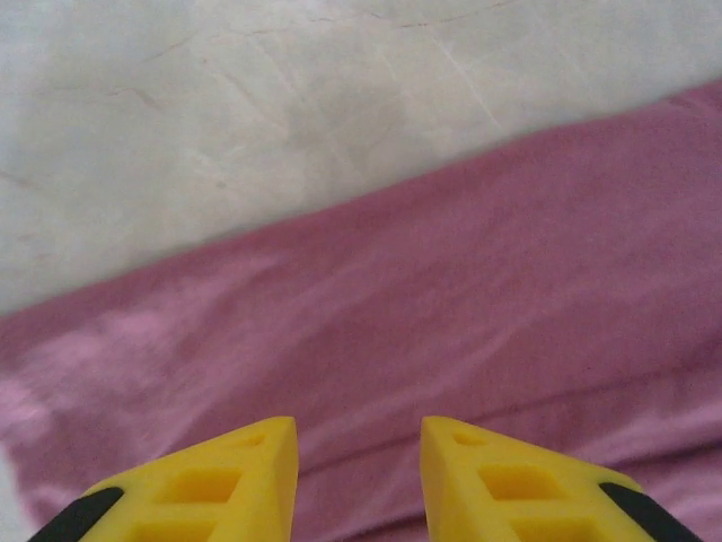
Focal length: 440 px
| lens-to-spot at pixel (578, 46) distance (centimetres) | 10.8 |
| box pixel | Not in frame. |
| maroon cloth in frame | Yep. |
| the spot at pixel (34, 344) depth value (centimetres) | 12.7 |
